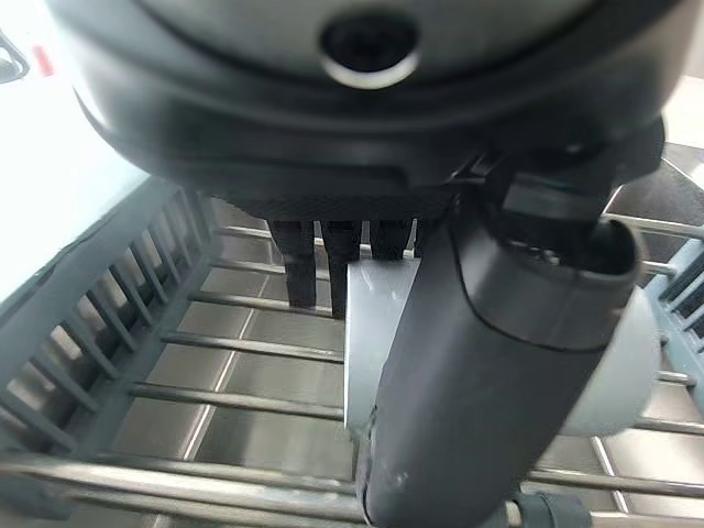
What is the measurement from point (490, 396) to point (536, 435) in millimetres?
15

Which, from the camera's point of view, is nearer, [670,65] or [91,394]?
[670,65]

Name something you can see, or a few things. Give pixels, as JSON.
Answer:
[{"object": "cup", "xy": [378, 320]}]

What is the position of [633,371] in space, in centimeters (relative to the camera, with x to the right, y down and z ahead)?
(8.5, 3.0, 10.7)

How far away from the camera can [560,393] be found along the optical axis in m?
0.064

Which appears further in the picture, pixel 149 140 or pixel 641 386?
pixel 641 386

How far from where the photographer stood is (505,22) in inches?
1.67

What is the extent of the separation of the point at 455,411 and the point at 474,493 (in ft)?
0.094

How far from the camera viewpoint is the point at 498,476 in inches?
3.04

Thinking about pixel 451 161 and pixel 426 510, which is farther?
pixel 426 510

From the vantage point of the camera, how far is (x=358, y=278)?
118 mm

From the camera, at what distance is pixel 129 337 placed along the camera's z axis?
179mm

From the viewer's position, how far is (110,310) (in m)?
0.163

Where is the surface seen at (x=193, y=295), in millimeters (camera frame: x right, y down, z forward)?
(-119, 12, 227)

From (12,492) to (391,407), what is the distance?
5.62 inches

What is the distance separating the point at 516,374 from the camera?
0.063m

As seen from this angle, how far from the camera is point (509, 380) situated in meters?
0.064

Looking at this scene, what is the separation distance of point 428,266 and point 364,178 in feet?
0.080
